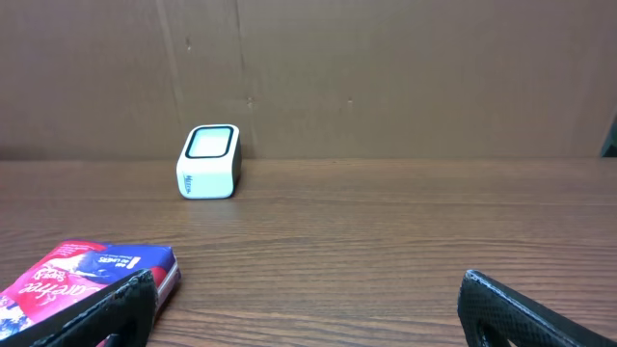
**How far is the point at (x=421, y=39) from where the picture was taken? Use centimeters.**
approx. 53.4 centimeters

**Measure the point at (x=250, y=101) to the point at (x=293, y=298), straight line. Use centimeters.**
approx. 40.3 centimeters

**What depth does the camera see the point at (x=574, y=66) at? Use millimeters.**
approx. 532 millimeters

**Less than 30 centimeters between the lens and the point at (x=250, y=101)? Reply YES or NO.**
NO

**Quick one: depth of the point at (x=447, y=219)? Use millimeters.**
approx. 432 millimeters

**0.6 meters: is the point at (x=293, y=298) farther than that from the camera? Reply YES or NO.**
NO

